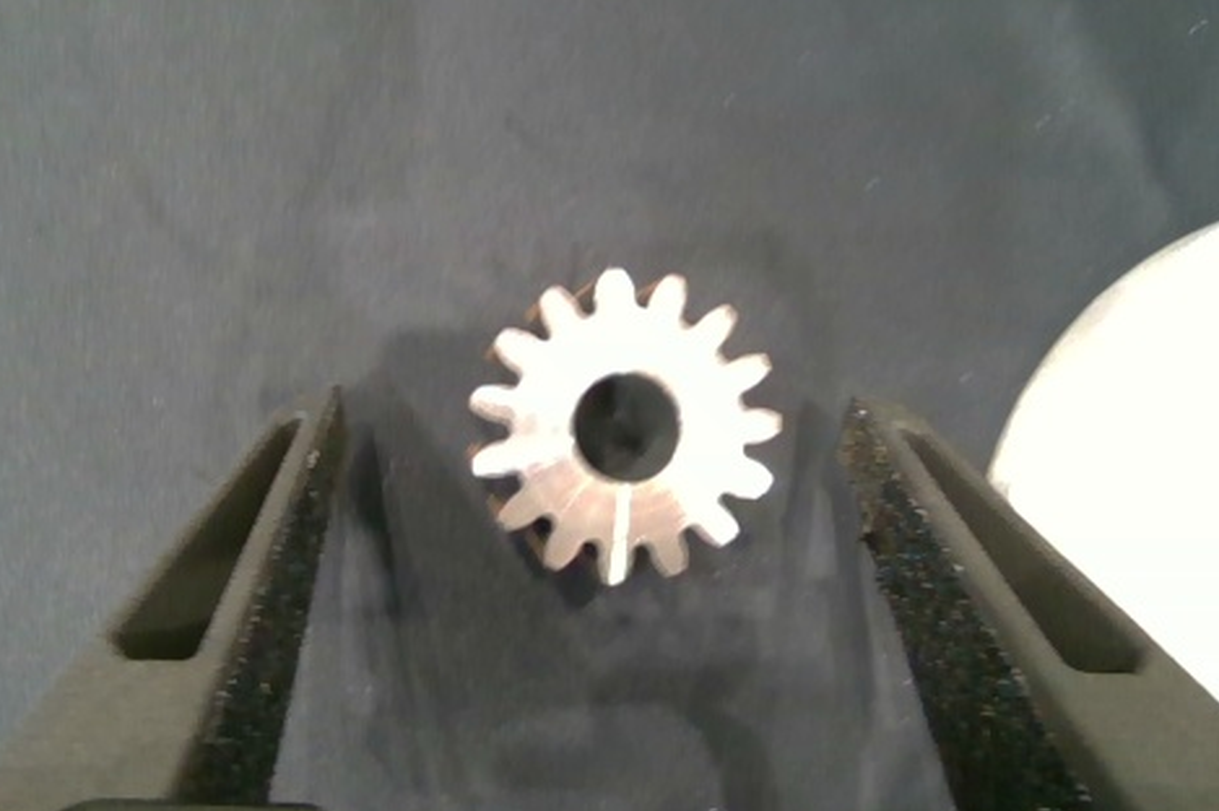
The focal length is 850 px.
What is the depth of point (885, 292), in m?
0.144
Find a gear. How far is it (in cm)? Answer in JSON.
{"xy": [617, 505], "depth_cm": 11.8}
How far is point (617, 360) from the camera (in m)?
0.116
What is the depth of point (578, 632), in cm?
14.1
